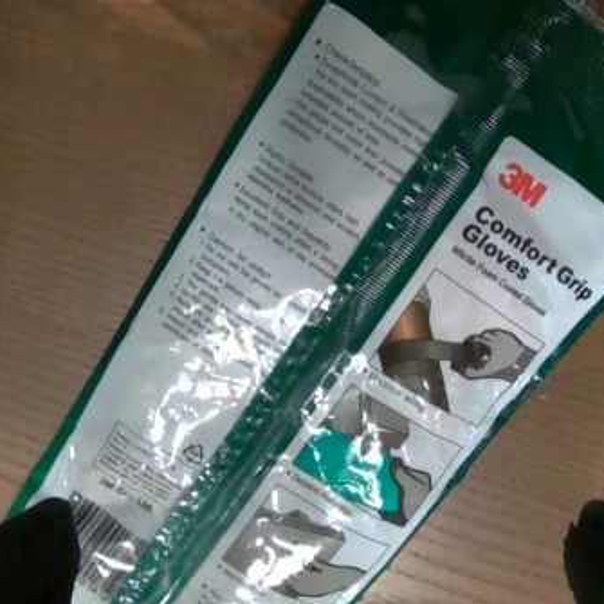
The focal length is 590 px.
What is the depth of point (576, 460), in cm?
22.2
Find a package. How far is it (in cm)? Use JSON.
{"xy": [480, 146], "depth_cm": 17.9}
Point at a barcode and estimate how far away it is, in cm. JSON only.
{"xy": [110, 547], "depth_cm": 22.5}
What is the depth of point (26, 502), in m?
0.233
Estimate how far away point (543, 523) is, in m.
0.231
